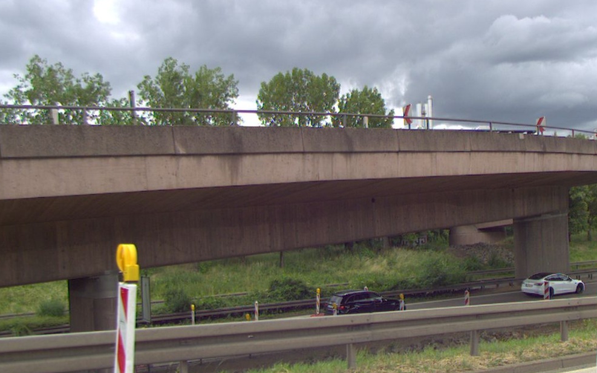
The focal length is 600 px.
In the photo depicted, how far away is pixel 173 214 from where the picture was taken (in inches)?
630

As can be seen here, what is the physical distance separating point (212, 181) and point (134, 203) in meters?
2.87

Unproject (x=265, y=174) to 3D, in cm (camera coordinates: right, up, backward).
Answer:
(-70, 23, -1295)

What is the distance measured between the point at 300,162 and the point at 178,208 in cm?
429

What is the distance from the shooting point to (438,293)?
37953 mm

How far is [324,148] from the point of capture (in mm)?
13827

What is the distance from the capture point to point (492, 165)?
59.0 ft

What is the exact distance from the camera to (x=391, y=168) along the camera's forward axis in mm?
15142

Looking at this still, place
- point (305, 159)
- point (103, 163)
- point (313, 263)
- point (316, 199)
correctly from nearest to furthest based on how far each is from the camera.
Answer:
point (103, 163), point (305, 159), point (316, 199), point (313, 263)

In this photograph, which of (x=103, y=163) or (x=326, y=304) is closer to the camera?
(x=103, y=163)

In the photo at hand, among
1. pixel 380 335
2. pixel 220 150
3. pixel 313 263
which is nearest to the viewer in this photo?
pixel 380 335

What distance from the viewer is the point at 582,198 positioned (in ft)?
222

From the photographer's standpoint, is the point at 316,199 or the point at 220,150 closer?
the point at 220,150

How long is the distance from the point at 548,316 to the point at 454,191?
15.5 meters

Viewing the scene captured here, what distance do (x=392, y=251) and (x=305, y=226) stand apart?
43992 mm

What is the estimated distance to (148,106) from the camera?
38.7 feet

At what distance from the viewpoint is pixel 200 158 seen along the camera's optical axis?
39.8ft

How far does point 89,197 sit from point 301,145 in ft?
15.1

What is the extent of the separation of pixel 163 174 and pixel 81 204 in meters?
2.58

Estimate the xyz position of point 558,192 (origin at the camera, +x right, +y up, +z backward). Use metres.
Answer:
(15.60, -0.32, -35.17)

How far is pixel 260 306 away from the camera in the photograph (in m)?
33.9

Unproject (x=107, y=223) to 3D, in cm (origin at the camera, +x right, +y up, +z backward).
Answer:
(-475, -90, -1504)
